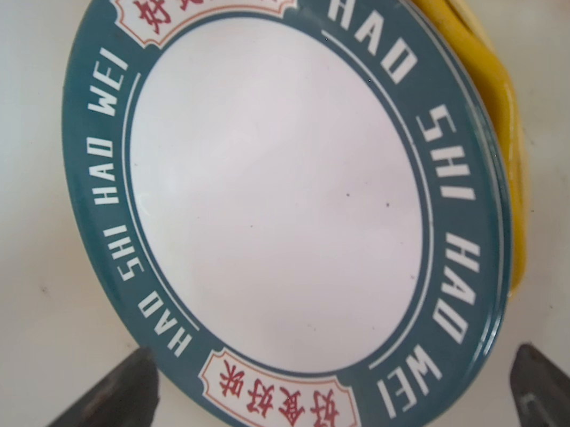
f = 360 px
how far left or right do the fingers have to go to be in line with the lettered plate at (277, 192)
left by 2.0cm

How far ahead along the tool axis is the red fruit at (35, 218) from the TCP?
not found

